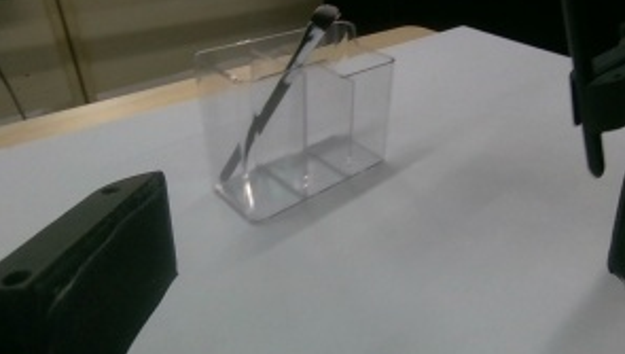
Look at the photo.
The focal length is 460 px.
| further back: point [295, 24] or point [532, 117] | point [295, 24] |
| further back: point [537, 270] or point [128, 325] | point [537, 270] |
| further back: point [331, 333] or point [244, 223] | point [244, 223] |
| point [604, 257] camera range | 27.5 cm |
| distance from point [128, 325] to point [244, 223] | 23.2 cm |
